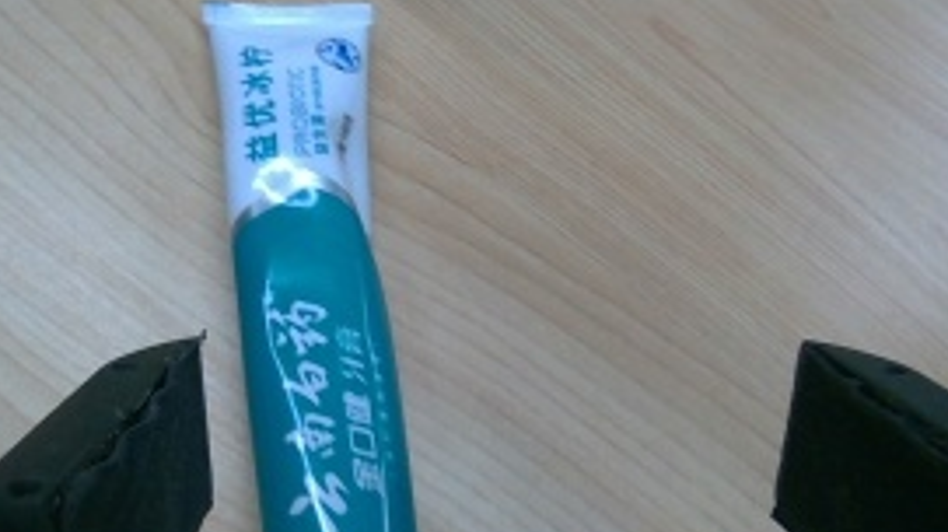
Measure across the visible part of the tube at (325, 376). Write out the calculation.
True size ≈ 3.2 cm
Endpoints: (248, 383), (394, 370)
Size in pixels = √((394 - 248)² + (383 - 370)²) = 147 px
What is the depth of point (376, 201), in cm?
20.5
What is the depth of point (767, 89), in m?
0.254
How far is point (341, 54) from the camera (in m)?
0.201
